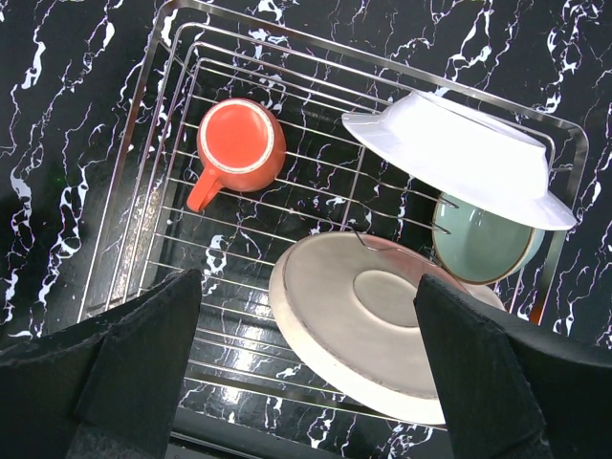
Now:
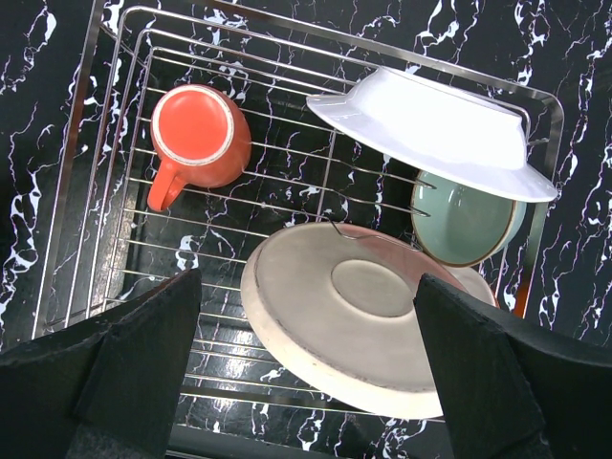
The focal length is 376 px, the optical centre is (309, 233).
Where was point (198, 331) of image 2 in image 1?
[221, 326]
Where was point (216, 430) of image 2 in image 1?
[231, 421]
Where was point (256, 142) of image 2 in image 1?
[290, 151]
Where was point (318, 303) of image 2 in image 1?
[340, 309]
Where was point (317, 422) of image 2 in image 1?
[327, 421]
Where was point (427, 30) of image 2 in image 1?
[460, 53]
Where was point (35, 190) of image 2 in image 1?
[84, 183]
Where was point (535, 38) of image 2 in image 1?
[566, 66]
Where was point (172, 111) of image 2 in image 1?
[219, 123]
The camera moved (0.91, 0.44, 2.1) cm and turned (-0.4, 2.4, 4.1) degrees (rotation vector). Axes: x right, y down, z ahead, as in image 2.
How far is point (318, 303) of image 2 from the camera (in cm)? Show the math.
Match in image 1: (340, 309)
Lens distortion: small
With the camera's turn undone = (340, 309) rotated by (0.4, -2.4, -4.1) degrees = (329, 304)
Parallax in x = 329 - 318 = 11 px
Pixels from centre = 329 - 309 = 20 px
Depth = (focal length * move right - pixels from centre * move ahead) / parallax = (376 * 0.91 - 20 * 2.1) / 11 = (342.16 - 42) / 11 = 300.16 / 11 = 27.3 cm
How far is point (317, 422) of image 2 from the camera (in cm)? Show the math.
Match in image 1: (327, 421)
Lens distortion: small
With the camera's turn undone = (327, 421) rotated by (0.4, -2.4, -4.1) degrees = (324, 416)
Parallax in x = 324 - 317 = 7 px, too small to triangulate
Depth ≈ 43.1 cm
